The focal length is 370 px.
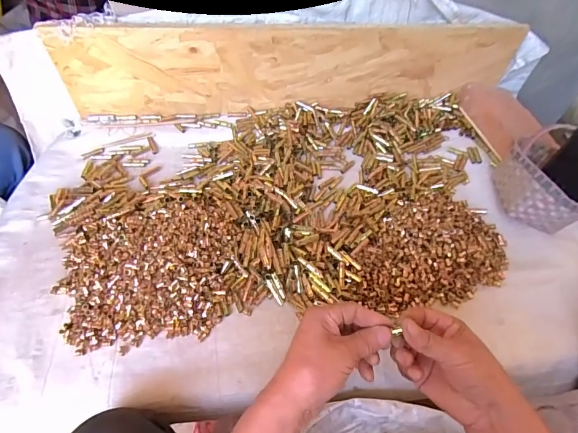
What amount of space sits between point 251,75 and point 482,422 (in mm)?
661

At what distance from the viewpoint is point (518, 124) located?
2.379 ft

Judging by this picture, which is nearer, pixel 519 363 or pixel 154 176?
pixel 519 363

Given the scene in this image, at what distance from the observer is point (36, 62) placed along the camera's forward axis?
0.72m

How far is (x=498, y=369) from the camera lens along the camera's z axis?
1.176 feet

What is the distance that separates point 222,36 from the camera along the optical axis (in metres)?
0.67

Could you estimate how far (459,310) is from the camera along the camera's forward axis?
0.52 metres

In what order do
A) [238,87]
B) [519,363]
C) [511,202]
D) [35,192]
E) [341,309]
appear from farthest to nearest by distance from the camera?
1. [238,87]
2. [35,192]
3. [511,202]
4. [519,363]
5. [341,309]

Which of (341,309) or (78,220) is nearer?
(341,309)

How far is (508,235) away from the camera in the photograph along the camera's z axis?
60.4 cm

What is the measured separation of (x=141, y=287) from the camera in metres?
0.50

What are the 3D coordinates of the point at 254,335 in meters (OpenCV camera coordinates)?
(-0.046, 0.162, 0.498)

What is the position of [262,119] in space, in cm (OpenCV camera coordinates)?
(-5.7, -20.8, 78.4)

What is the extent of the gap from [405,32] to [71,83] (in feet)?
2.15

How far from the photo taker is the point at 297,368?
13.34 inches

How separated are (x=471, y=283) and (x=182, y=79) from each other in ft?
2.08

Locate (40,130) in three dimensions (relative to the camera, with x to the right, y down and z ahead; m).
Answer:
(-0.532, -0.184, 0.782)

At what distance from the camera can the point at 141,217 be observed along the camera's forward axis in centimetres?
58.8

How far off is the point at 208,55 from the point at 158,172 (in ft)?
0.79

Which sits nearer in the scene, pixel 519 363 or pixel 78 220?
pixel 519 363

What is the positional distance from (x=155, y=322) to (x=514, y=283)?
522mm

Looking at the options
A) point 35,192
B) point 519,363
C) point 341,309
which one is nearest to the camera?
point 341,309

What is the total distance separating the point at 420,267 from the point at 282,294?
212mm
